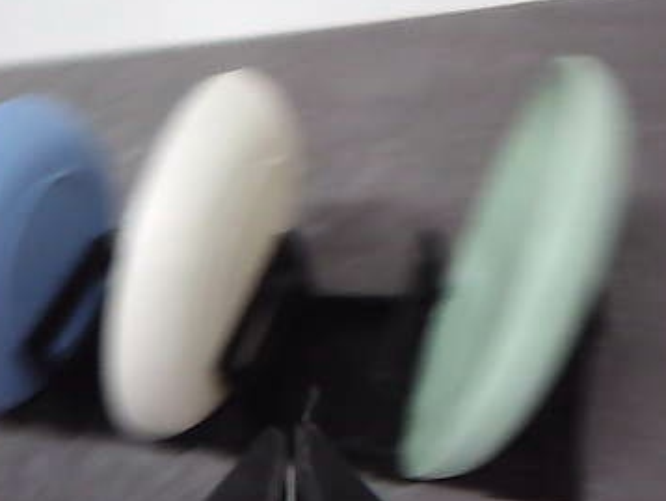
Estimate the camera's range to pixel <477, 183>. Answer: I'd say 22.8 in.
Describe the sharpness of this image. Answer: Blurry, with visible motion blur
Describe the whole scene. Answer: Three rounded, plate-like objects in blue, cream and pale green stand upright in a black rack. The rack rests on a grayish-brown surface, with a white area visible along the top. Dark gripper fingertips appear at the bottom edge of the view.
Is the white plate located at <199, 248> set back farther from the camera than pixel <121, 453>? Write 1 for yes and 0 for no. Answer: 0
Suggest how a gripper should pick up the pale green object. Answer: Pinch its upper rim and lift it straight out of the rack
